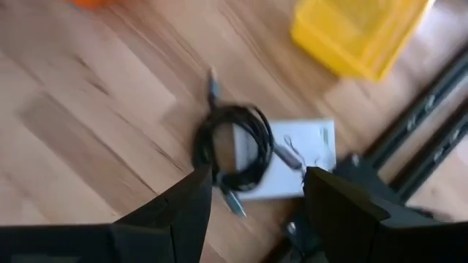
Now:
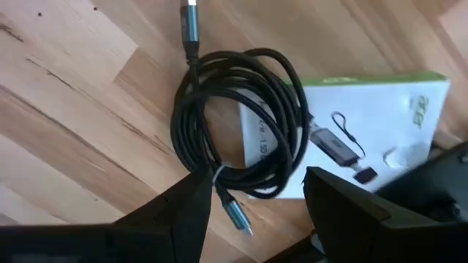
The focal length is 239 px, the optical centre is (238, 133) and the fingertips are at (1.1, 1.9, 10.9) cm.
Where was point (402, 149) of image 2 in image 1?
[323, 158]
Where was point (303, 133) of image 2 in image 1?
[271, 149]
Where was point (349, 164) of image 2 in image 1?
[298, 167]
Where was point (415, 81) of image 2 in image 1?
[319, 121]
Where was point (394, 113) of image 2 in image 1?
[314, 137]
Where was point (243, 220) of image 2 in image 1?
[237, 205]
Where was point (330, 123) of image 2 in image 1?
[283, 142]
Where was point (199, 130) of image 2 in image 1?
[209, 149]
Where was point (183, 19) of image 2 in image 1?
[209, 82]
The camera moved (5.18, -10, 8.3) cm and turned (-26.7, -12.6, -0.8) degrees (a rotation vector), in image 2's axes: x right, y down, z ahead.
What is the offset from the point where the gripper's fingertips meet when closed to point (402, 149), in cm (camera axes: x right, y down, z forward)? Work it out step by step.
Same point in image 1: (323, 158)
Lens distortion: small
With the camera's turn undone = (323, 158) rotated by (26.7, 12.6, 0.8) degrees = (398, 40)
Parallax in y = 40 - 149 = -109 px
Pixels from centre = 40 - 133 = -93 px
Depth = (focal length * move down - pixels from centre * move ahead) / parallax = (239 * (-10) - (-93) * 8.3) / (-109) = (-2390 - (-771.9)) / (-109) = -1618.1 / (-109) = 14.8 cm
Right of the camera = (x - centre x) * depth / focal length = (402 - 238) * 14.8 / 239 = 10.2 cm
Down from the camera = (y - centre y) * depth / focal length = (149 - 133) * 14.8 / 239 = 1.0 cm
From the fingertips = (right, down, depth) - fingertips = (10.2, 1.0, 14.8) - (1.1, 1.9, 10.9) = (9.1, -0.9, 3.9) cm
Between the fingers? no
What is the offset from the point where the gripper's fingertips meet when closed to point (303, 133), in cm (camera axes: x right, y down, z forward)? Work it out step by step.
Same point in image 1: (271, 149)
Lens distortion: small
With the camera's turn undone = (271, 149) rotated by (26.7, 12.6, 0.8) degrees = (334, 30)
Parallax in y = 30 - 133 = -103 px
Pixels from centre = 30 - 133 = -103 px
Depth = (focal length * move down - pixels from centre * move ahead) / parallax = (239 * (-10) - (-103) * 8.3) / (-103) = (-2390 - (-854.9)) / (-103) = -1535.1 / (-103) = 14.9 cm
Right of the camera = (x - centre x) * depth / focal length = (303 - 238) * 14.9 / 239 = 4.1 cm
Down from the camera = (y - centre y) * depth / focal length = (133 - 133) * 14.9 / 239 = 0.0 cm
From the fingertips = (right, down, depth) - fingertips = (4.1, 0.0, 14.9) - (1.1, 1.9, 10.9) = (3.0, -1.9, 4.0) cm
Between the fingers? no
